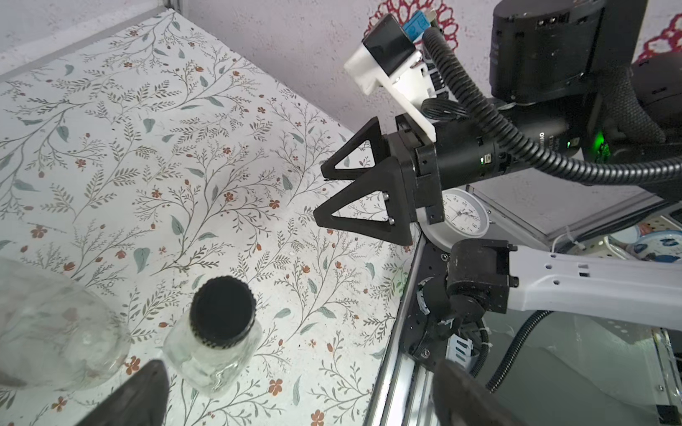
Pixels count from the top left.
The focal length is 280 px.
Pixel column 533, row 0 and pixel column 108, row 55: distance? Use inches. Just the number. 24.6
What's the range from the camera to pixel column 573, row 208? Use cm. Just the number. 66.4
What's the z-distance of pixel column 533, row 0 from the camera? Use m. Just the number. 0.194
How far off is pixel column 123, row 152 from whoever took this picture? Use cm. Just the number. 39.2
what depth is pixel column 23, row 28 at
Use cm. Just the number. 39.2
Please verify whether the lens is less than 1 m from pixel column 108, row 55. yes
